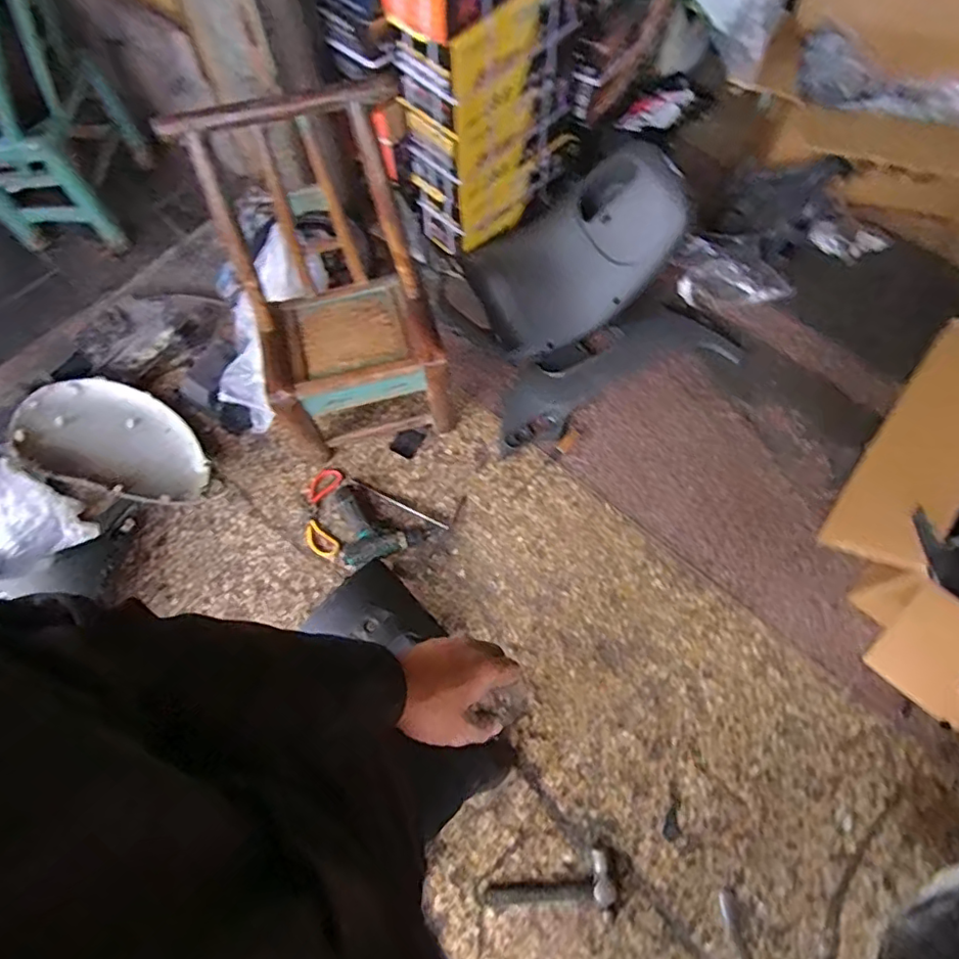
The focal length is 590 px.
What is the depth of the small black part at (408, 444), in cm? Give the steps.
Endpoints: (419, 430), (401, 457)
Real span: about 8.5 cm
Span in the image = sqrt((419 - 401)^2 + (457 - 430)^2) = 32 px
Distance from the camera = focal length * real span / span in the image = 590 * 8.5 / 32 = 156.7 cm
